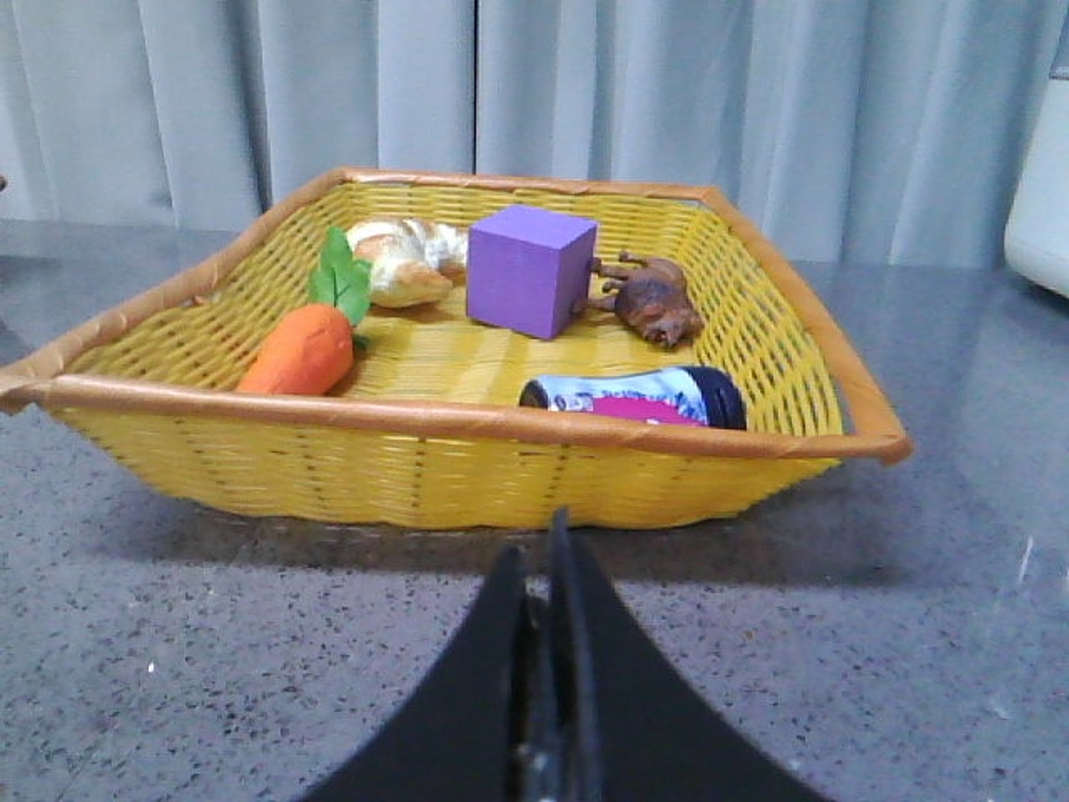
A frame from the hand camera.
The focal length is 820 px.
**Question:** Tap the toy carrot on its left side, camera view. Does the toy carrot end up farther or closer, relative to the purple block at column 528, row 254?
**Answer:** closer

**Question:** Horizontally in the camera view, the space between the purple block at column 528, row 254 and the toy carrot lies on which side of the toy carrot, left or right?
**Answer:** right

